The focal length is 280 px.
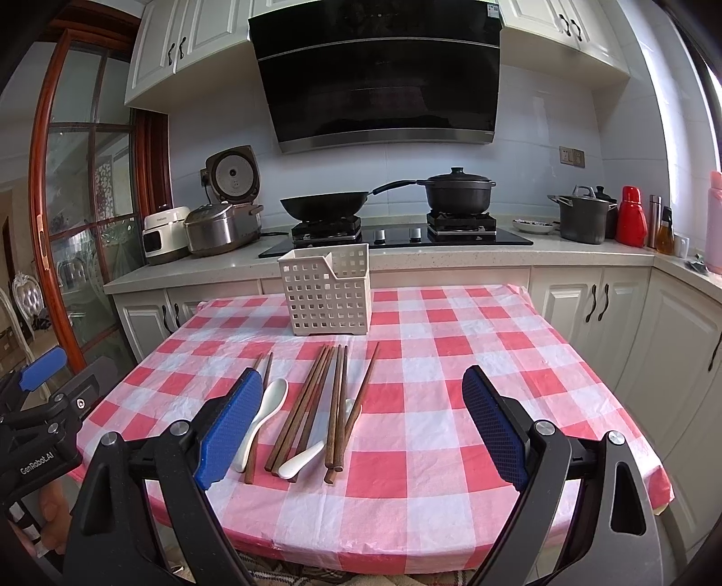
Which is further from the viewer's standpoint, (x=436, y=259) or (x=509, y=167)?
(x=509, y=167)

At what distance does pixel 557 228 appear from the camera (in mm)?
862

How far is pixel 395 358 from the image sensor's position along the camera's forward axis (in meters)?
0.418

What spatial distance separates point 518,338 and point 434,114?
36.22 inches

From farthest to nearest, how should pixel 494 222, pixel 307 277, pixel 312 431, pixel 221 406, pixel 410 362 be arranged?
1. pixel 494 222
2. pixel 307 277
3. pixel 410 362
4. pixel 312 431
5. pixel 221 406

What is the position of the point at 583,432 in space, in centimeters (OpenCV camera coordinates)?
(25.4, 15.4, 21.6)

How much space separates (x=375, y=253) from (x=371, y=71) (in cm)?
72.1

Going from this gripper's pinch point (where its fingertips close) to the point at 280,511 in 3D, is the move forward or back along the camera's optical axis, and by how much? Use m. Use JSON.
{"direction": "forward", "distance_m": 0.062}

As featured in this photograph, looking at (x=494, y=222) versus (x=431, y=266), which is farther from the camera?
(x=494, y=222)

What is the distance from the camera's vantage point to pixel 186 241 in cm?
100.7

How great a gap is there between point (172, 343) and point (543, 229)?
46.70 inches

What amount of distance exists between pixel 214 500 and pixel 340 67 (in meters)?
1.183

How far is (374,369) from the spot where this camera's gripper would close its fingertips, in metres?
0.278

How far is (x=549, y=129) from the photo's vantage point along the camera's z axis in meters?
0.951

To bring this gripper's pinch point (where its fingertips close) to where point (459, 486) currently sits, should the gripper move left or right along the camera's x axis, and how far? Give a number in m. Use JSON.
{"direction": "right", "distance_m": 0.089}

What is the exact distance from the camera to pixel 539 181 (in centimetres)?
106.4

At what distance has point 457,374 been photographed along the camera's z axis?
0.364m

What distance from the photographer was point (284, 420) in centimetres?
30.8

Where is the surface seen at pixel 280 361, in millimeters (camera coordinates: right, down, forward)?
(-134, 103, 433)

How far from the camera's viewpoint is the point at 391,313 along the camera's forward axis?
1.871ft

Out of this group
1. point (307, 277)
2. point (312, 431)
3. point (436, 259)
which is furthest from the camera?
point (436, 259)

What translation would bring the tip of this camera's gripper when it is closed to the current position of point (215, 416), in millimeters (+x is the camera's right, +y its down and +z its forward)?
(-48, 1, -55)

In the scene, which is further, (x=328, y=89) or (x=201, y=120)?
(x=201, y=120)

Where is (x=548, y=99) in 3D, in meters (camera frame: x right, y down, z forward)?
(0.933, -0.996, 0.886)

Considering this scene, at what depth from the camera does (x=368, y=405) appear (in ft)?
1.070

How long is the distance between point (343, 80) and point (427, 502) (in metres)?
1.164

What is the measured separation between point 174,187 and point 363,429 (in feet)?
5.210
